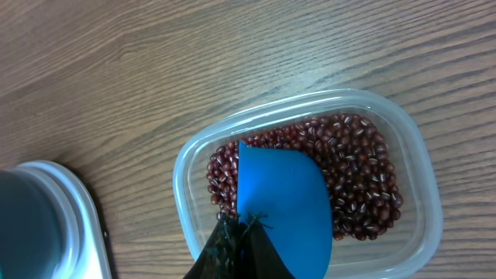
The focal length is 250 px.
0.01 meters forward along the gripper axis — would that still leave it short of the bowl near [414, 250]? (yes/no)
Yes.
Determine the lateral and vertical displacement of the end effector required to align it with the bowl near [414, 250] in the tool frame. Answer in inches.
Right: 3.7 inches, down: 1.8 inches.
